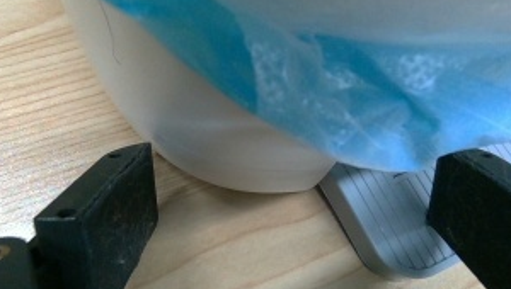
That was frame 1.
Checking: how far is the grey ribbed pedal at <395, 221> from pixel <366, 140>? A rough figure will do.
0.06 m
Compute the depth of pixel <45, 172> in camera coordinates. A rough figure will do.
0.10 m
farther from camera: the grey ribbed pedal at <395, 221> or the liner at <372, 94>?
the grey ribbed pedal
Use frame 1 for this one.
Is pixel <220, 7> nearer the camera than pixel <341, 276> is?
yes
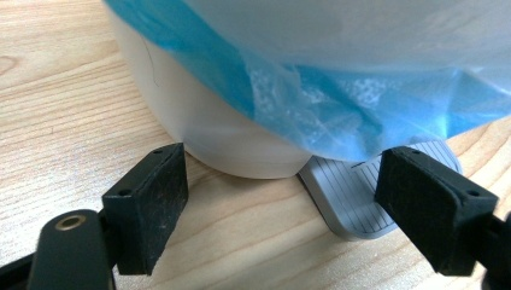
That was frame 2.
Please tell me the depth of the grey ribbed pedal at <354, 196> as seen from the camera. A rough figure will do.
0.10 m
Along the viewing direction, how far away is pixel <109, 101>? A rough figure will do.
0.12 m
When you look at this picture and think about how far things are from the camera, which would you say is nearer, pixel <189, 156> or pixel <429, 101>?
pixel <429, 101>
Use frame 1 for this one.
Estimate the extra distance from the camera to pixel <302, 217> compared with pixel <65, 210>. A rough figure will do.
0.05 m
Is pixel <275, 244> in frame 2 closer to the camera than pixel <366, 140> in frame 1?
no
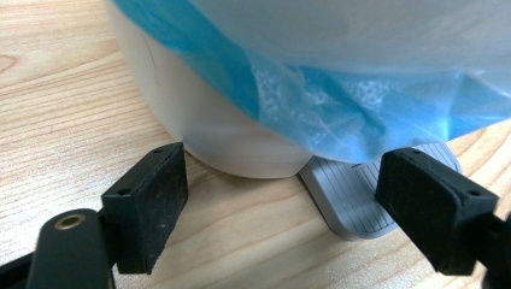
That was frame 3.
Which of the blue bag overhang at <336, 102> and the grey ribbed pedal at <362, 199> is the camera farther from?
the grey ribbed pedal
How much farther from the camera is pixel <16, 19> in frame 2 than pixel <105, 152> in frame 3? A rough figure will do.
0.03 m
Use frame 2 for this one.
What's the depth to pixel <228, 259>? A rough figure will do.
0.09 m
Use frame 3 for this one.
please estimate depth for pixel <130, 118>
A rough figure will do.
0.12 m
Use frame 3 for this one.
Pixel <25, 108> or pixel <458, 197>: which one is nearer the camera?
pixel <458, 197>
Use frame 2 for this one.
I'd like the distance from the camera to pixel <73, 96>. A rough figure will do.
0.12 m
